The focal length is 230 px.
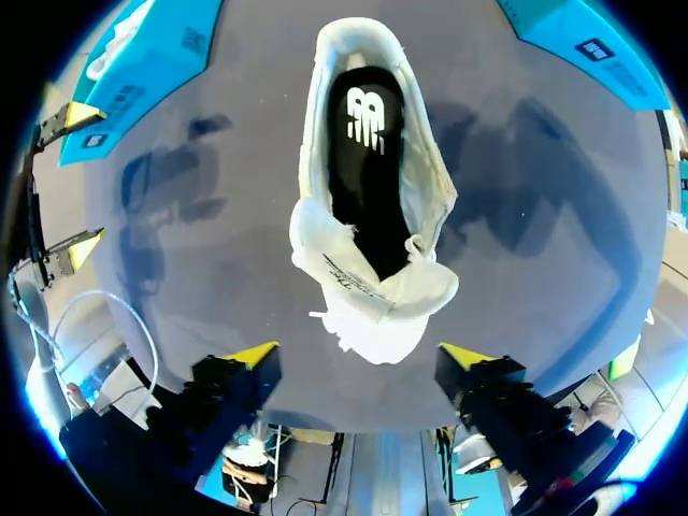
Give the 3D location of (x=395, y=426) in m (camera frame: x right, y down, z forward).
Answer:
(0.067, 0.302, 0.341)

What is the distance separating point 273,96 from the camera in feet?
0.59

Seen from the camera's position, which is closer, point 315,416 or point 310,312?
point 310,312

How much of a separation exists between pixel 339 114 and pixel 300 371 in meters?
0.32

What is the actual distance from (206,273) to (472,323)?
1.162ft

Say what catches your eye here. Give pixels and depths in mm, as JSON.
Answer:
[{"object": "shoe", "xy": [371, 215], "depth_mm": 192}, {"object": "black insole", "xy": [366, 161], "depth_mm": 170}]

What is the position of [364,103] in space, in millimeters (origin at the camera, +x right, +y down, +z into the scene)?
(4, -127, 147)

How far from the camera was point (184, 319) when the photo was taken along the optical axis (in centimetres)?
29.5

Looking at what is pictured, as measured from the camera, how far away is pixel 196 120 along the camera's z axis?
18.7cm

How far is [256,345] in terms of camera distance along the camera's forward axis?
0.29 m

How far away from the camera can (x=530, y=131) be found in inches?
6.58

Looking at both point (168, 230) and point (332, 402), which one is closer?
point (168, 230)

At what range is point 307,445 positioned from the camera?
5.535ft

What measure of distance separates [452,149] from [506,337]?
0.831 ft

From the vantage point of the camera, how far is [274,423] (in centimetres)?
37.4

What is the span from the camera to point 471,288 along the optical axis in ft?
0.78

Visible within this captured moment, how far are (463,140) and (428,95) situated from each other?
2.29 inches

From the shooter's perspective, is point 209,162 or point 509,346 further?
point 509,346
